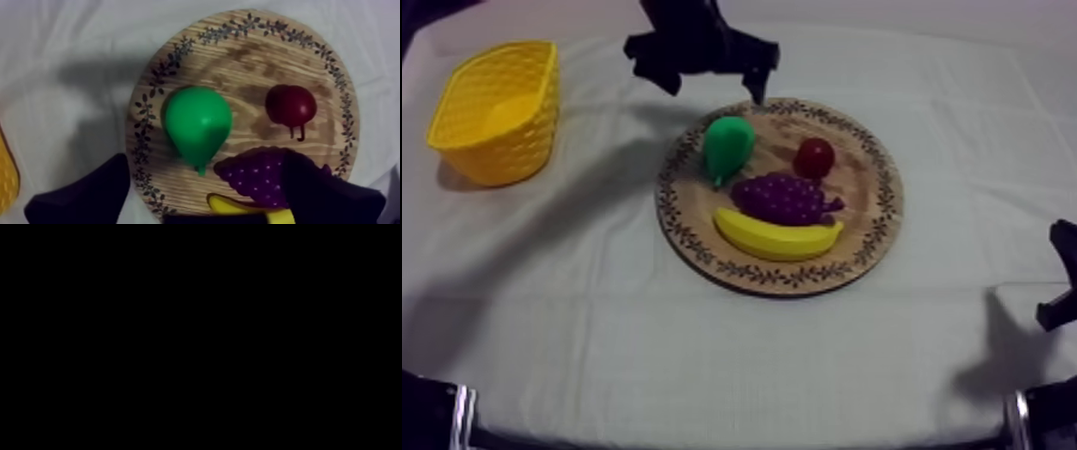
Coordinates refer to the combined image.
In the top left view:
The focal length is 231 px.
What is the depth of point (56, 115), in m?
0.255
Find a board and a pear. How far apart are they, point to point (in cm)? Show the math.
Board: at (238, 54), depth ≈ 27.0 cm
Pear: at (197, 126), depth ≈ 21.6 cm
Gap in the image plane ≈ 9.6 cm
Depth gap = 27.0 - 21.6 = 5.4 cm
Distance = √(gap in the image plane² + depth gap²) = √(9.6² + 5.4²) = 11.0 cm
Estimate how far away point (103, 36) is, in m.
0.257
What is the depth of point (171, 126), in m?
0.225
